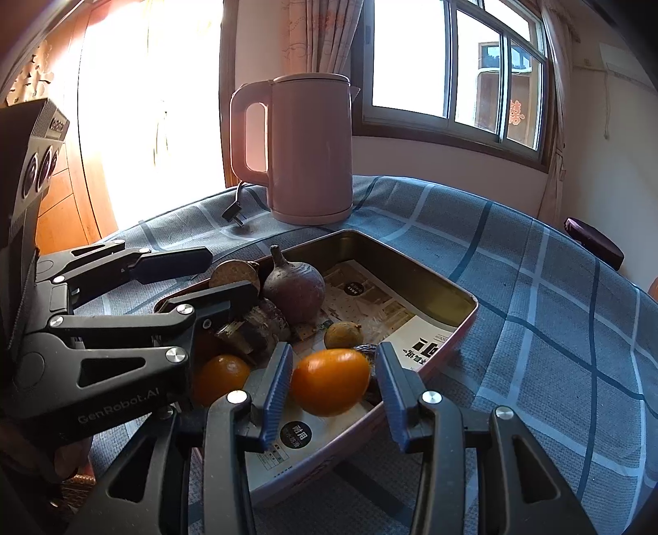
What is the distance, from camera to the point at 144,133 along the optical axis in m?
0.73

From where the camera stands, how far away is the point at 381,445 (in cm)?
12.7

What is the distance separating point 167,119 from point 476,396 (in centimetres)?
128.2

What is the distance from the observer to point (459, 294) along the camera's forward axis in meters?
0.18

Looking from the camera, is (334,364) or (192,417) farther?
(334,364)

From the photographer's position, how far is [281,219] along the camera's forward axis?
0.38 meters

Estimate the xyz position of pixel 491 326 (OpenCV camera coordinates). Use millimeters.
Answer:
(152, 42, 204)

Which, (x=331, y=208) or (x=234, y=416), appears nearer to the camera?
(x=234, y=416)

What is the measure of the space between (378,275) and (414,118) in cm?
122.1

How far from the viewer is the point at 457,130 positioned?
1.13 metres

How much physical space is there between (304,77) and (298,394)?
1.152 feet

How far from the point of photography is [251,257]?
0.28 m

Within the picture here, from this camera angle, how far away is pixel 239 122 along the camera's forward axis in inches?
11.64

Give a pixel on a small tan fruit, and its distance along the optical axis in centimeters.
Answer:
(343,335), 16.9 centimeters

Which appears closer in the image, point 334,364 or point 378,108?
point 334,364

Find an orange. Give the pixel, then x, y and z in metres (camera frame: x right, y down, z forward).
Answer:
[329,380], at (-0.001, 0.043, 0.106)

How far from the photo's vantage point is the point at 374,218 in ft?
1.27

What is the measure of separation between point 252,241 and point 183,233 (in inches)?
5.23

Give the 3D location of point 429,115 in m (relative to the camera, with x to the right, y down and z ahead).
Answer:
(0.522, -0.892, 1.051)
